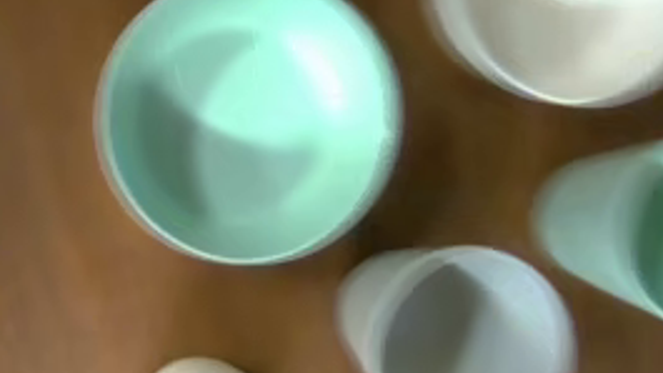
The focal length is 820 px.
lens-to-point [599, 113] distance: 419 millimeters.
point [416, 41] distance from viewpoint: 396 millimeters.
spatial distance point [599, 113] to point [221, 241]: 192 millimeters.
